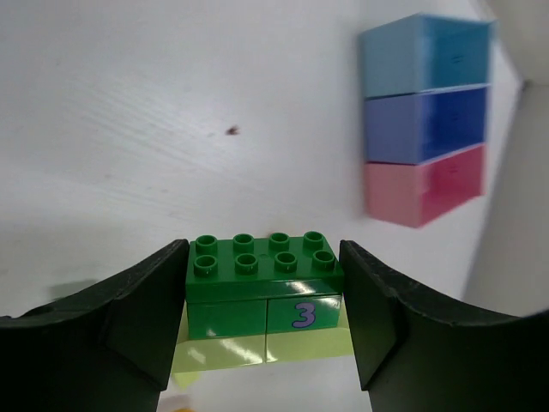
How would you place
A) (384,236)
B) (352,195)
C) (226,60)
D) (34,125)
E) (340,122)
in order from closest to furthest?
1. (34,125)
2. (226,60)
3. (340,122)
4. (352,195)
5. (384,236)

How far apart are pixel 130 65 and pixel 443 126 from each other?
16.65 inches

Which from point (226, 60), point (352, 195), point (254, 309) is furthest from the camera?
point (352, 195)

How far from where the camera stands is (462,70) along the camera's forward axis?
44.3cm

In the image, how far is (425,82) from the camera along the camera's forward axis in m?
0.47

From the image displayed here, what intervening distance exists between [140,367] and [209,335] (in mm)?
44

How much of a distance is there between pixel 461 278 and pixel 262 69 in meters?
0.57

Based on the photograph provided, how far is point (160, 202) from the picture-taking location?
0.27 meters

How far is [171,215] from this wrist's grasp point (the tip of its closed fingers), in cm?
15.2

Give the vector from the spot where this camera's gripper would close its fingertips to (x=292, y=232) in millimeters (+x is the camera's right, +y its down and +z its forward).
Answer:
(23, 7, 213)

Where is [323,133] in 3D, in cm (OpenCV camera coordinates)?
(5.1, -8.4, 36.7)

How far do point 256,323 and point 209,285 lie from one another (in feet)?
0.09

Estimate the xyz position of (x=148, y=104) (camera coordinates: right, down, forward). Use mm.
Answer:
(-97, -81, 253)

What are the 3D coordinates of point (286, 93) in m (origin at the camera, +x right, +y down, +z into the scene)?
(0.009, -0.115, 0.328)

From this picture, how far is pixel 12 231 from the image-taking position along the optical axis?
21.5 centimetres

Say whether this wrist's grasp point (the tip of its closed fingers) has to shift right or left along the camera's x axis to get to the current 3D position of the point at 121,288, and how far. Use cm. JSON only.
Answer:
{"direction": "left", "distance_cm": 3.7}

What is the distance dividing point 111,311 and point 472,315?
0.254 ft

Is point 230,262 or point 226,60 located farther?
point 226,60

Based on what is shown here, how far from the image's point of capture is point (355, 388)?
19.16 inches

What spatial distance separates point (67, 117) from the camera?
223 millimetres

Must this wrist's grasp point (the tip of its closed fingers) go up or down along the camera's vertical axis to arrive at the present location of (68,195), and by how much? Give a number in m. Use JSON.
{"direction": "up", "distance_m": 0.027}

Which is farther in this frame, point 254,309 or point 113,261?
point 113,261

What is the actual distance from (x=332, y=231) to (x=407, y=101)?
0.537 feet

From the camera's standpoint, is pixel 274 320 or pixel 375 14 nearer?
pixel 274 320

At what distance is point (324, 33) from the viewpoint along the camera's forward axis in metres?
0.35

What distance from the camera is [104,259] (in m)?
0.25

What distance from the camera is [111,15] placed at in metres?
0.23
